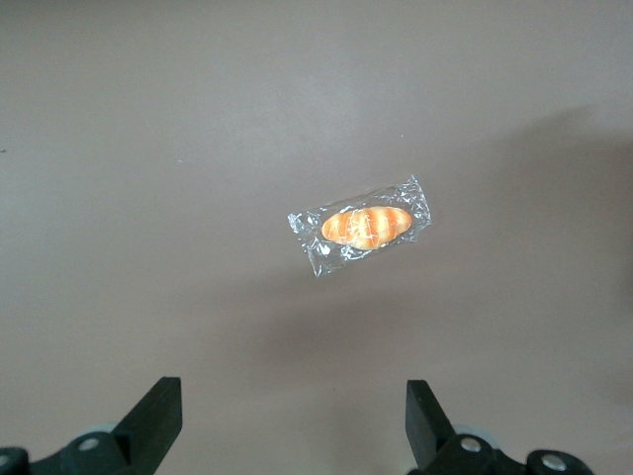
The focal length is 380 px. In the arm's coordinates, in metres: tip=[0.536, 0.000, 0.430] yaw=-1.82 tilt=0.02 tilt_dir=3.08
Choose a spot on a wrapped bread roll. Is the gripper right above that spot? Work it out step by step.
Wrapped bread roll: at (365, 226)
Going straight down, the gripper lands at: (308, 224)
Error right in the picture ≈ 0.086 m
Error up in the picture ≈ -0.002 m
Picture right, in the arm's axes = (cos(yaw), sin(yaw)) = (cos(-1.82), sin(-1.82)) = (-0.247, -0.969)
Picture up, in the arm's axes = (-sin(yaw), cos(yaw)) = (0.969, -0.247)
Move = error right · picture right + error up · picture up = 0.086 · (-0.247, -0.969) + (-0.002) · (0.969, -0.247) = (-0.023, -0.083) m
Goal = tip + move = (0.536, 0.000) + (-0.023, -0.083) = (0.513, -0.083) m
Distance to move = √((-0.023)² + (-0.083)²) = 0.086 m
Lined up (within 0.02 m)? 0.086 ≥ 0.02, so no
